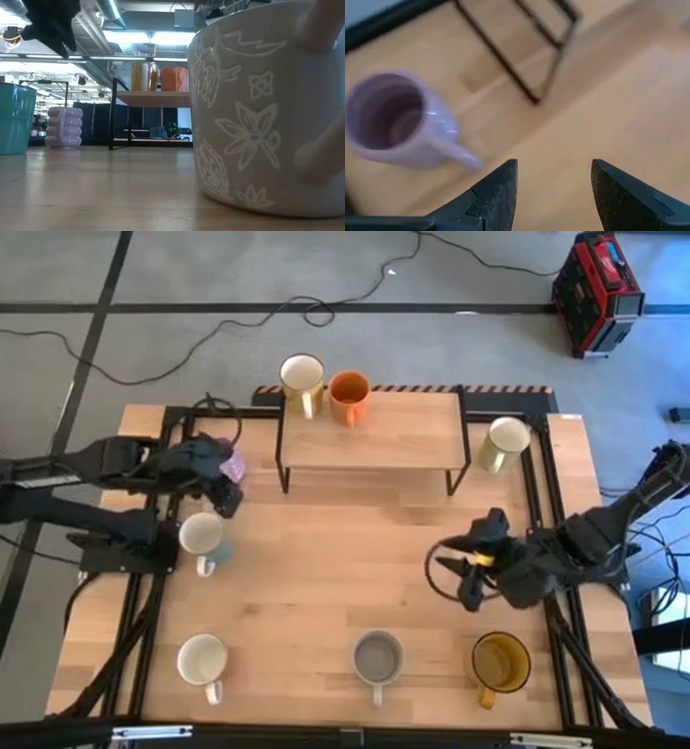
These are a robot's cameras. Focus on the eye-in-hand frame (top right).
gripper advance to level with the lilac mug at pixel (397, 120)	18 cm
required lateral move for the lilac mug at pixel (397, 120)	Left
